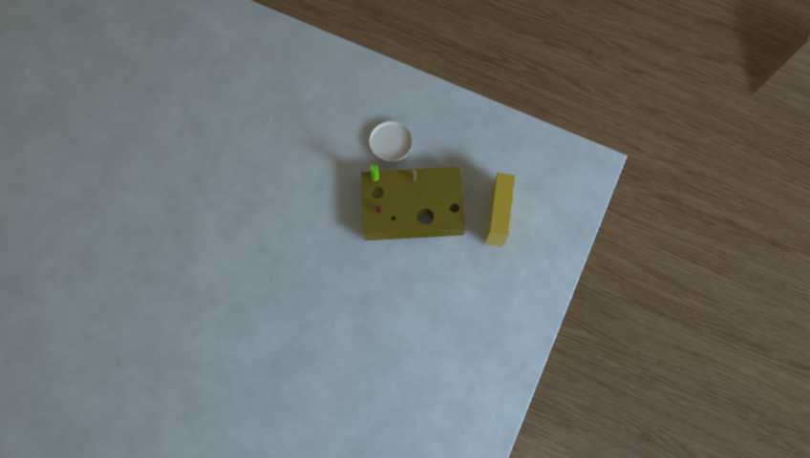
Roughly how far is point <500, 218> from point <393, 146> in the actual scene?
9.0 inches.
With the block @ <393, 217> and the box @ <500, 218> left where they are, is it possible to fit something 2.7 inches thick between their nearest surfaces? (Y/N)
N.
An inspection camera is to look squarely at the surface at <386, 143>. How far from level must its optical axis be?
90°.
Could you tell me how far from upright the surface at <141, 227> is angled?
90°.
